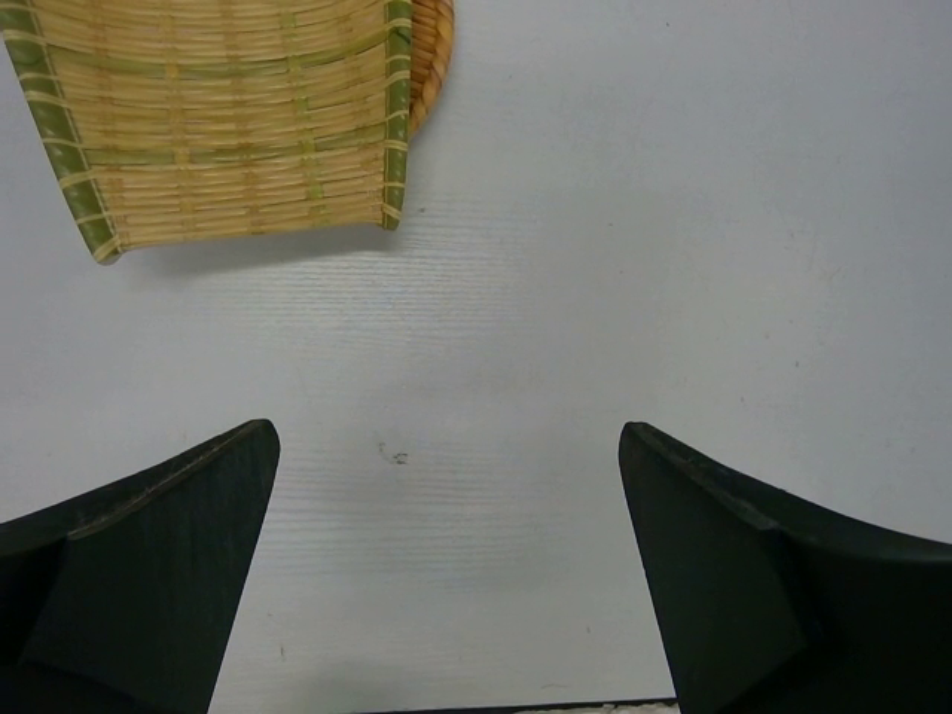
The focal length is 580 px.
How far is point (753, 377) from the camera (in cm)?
32.6
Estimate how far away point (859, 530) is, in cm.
7.8
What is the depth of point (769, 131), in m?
0.323
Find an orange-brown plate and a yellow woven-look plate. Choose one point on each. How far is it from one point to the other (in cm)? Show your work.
Orange-brown plate: pixel (433, 61), depth ≈ 27.8 cm
Yellow woven-look plate: pixel (225, 121), depth ≈ 25.2 cm
Offset across the image ≈ 9.8 cm
Depth offset = 27.8 − 25.2 = 2.6 cm
Distance = √(offset across the image² + depth offset²) = √(9.8² + 2.6²) = 10.1 cm
